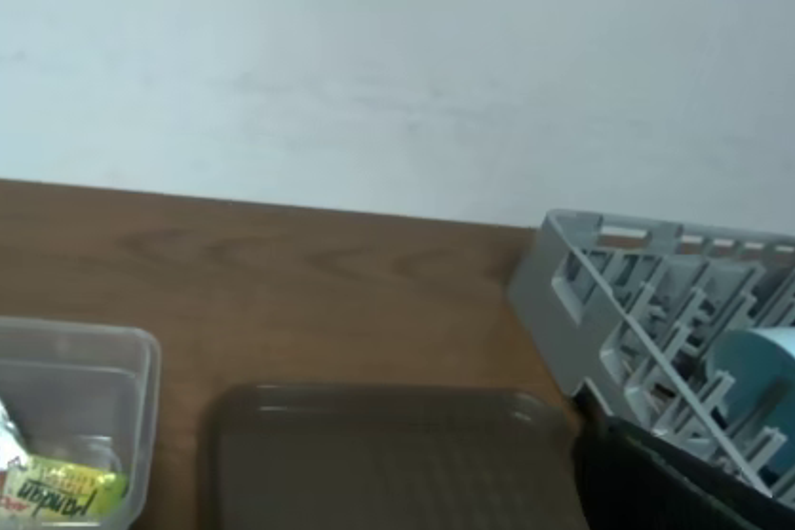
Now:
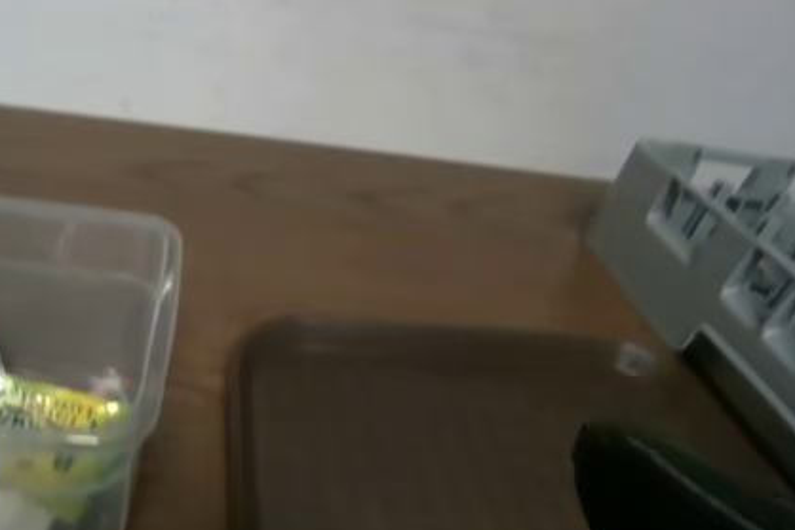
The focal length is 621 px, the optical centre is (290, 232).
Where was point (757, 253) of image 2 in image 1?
[625, 325]
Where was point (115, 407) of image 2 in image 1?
[112, 477]
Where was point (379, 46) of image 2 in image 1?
[332, 123]
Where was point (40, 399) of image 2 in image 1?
[54, 473]
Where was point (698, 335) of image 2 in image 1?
[584, 385]
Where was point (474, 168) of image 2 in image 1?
[419, 221]
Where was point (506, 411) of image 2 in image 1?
[420, 458]
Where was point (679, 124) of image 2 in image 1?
[597, 181]
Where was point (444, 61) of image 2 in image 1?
[389, 134]
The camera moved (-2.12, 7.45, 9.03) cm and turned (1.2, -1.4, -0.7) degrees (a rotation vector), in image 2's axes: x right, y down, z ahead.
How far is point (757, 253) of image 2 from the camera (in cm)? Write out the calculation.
Same point in image 1: (625, 325)
Lens distortion: small
With the camera's turn undone = (625, 325) rotated by (-1.2, 1.4, 0.7) degrees = (645, 344)
Shift in x = 645 - 757 = -112 px
Pixels from centre = 645 - 290 = 355 px
Depth = (focal length × move right - pixels from centre × move ahead) / shift = (621 × (-2.12) - 355 × 9.03) / (-112) = (-1316.52 - 3205.65) / (-112) = -4522.17 / (-112) = 40.4 cm
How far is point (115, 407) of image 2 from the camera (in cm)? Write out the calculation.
Same point in image 1: (112, 477)
Lens distortion: small
With the camera's turn undone = (112, 477) rotated by (-1.2, 1.4, 0.7) degrees = (124, 488)
Shift in y = 488 - 407 = 81 px
Pixels from centre = 488 - 232 = 256 px
Depth = (focal length × move down - pixels from centre × move ahead) / shift = (621 × 7.45 - 256 × 9.03) / 81 = (4626.45 - 2311.68) / 81 = 2314.77 / 81 = 28.6 cm
